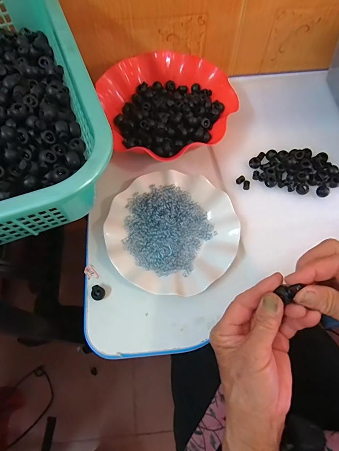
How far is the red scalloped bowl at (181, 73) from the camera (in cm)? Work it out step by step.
Opposite edges: (99, 101), (238, 101)
Real size: about 22.9 cm
Apparent size = 238 - 99 = 139 px
Focal length: about 280 px
Distance from the camera = focal length * real size / apparent size = 280 * 22.9 / 139 = 46.1 cm
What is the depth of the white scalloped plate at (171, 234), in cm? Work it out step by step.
Opposite edges: (102, 231), (240, 231)
Real size: about 19.6 cm
Apparent size = 240 - 102 = 138 px
Distance from the camera = focal length * real size / apparent size = 280 * 19.6 / 138 = 39.8 cm
